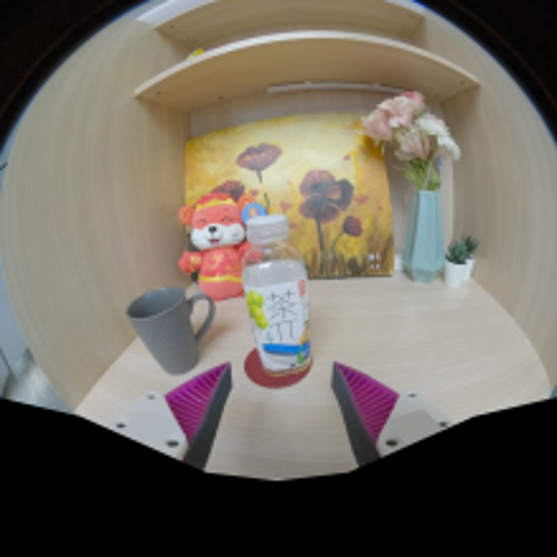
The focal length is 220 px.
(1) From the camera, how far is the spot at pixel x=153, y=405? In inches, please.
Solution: roughly 3.3 inches
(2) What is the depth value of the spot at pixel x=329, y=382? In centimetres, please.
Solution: roughly 23.9 centimetres
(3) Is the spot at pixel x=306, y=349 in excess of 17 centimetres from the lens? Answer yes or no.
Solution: yes
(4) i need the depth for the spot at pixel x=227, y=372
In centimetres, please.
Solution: roughly 14.4 centimetres
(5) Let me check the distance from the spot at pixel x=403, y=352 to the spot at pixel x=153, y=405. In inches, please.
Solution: roughly 11.6 inches
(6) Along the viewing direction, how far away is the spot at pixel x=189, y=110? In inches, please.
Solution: roughly 18.2 inches
